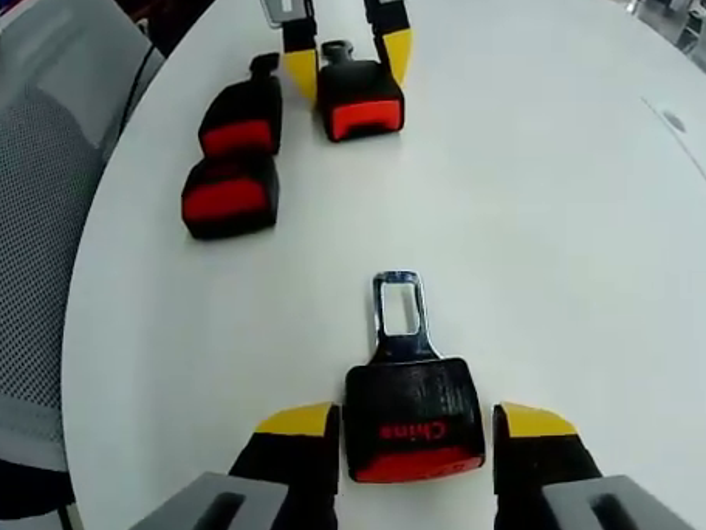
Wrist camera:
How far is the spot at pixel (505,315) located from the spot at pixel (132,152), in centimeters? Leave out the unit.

30.5

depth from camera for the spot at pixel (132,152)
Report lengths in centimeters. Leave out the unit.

22.6

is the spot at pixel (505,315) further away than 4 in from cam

Yes

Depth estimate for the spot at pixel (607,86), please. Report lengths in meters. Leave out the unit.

0.271

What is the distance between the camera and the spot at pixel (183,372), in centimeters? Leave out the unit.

14.1

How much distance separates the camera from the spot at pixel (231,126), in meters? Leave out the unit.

0.172

